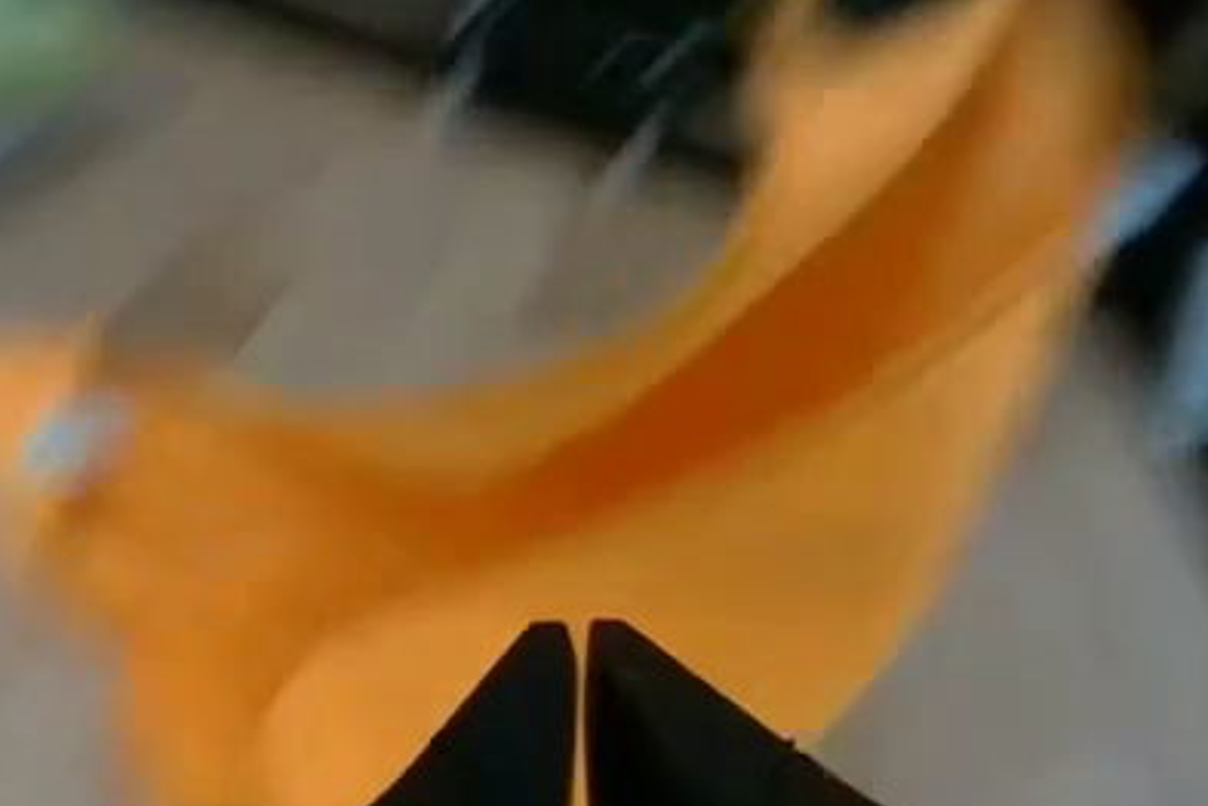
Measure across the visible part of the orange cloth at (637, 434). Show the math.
True span ≈ 22.9 cm
Edges: (128, 652), (1084, 244)
Span in pixels = sqrt((1084 - 128)^2 + (652 - 244)^2) = 1039 px
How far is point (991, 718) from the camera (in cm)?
32.1
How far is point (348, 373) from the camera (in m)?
0.366
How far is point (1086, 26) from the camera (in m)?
0.159
